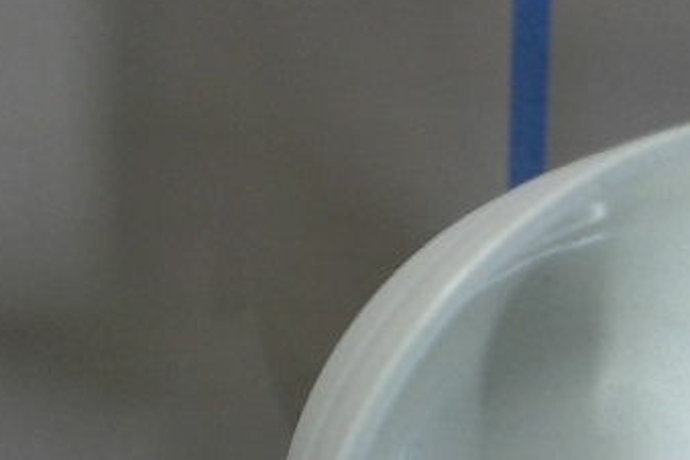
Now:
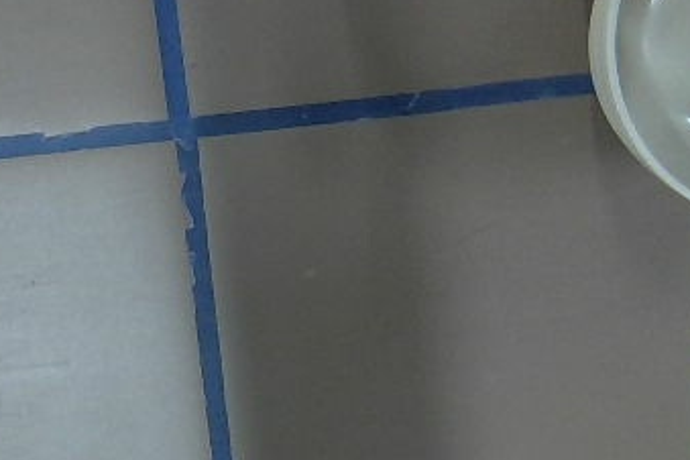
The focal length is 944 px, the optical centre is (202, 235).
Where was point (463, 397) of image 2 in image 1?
out of view
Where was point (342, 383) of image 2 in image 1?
out of view
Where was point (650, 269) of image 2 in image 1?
out of view
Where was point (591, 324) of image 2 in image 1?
out of view
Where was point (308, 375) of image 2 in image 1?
out of view
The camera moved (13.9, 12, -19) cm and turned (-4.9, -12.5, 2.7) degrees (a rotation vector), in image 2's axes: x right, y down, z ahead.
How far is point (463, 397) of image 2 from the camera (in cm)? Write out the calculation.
Match in image 1: out of view, so can't triangulate
Estimated depth ≈ 45.6 cm
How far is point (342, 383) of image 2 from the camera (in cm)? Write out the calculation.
Match in image 1: out of view, so can't triangulate
Estimated depth ≈ 45.4 cm
